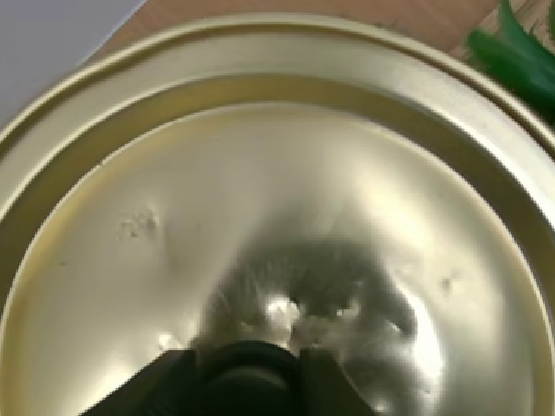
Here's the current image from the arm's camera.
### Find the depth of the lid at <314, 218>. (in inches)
5.5 in

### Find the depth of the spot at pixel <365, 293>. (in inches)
5.4 in

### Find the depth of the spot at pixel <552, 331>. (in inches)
5.1 in

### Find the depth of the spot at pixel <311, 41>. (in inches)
5.2 in

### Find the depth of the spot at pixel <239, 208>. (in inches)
5.6 in

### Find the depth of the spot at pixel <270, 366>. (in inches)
4.7 in

